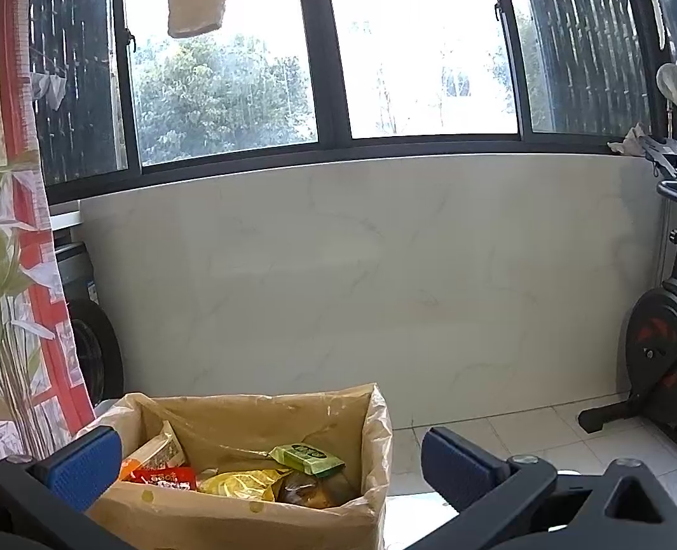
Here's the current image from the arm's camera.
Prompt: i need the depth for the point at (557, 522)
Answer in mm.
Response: 76 mm

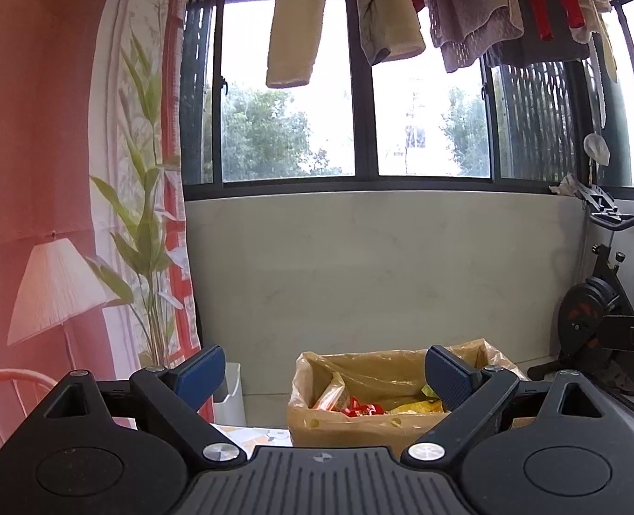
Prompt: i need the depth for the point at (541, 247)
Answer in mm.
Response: 1631 mm

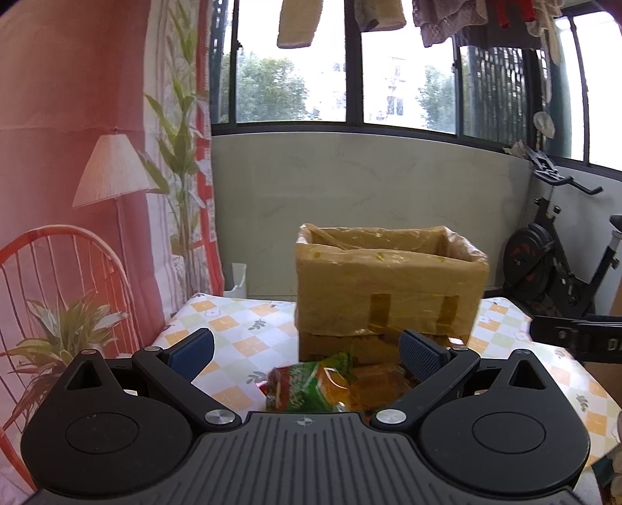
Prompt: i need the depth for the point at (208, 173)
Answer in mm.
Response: 884 mm

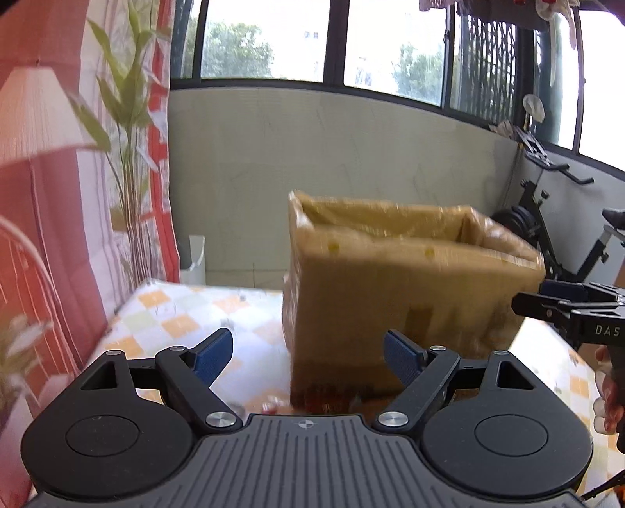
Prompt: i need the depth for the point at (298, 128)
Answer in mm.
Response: 1326 mm

